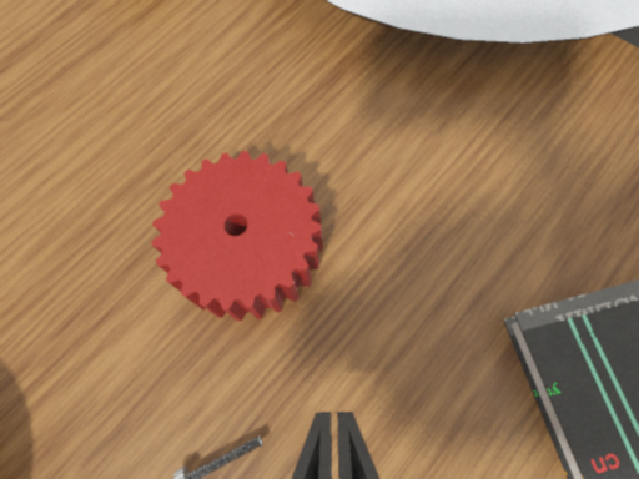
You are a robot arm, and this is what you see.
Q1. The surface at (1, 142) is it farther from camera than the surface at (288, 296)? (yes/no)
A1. yes

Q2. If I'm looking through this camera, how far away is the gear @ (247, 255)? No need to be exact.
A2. 13 cm

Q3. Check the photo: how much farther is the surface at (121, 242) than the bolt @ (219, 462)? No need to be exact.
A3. 3 cm

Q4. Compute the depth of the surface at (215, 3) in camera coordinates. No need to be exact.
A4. 19 cm

